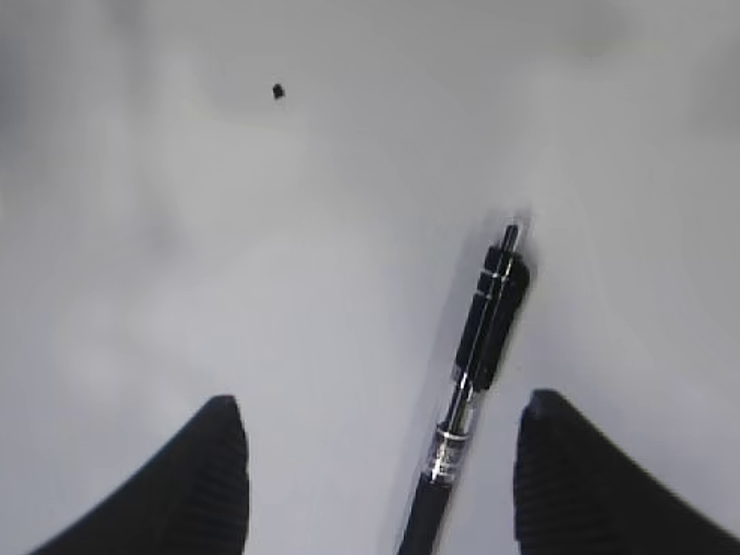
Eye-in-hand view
I'm trying to figure out if the point at 72,453 or the point at 698,164 is closer to the camera. Which?
point at 698,164
Can you see whether the point at 204,21 or the point at 42,426 is farther from the camera?
point at 42,426
Please determine how far apart the point at 42,426 and the point at 572,330 are. (in metres)
0.211
how far away is the point at 572,330 from the camera in this shot
(in metres)
0.250
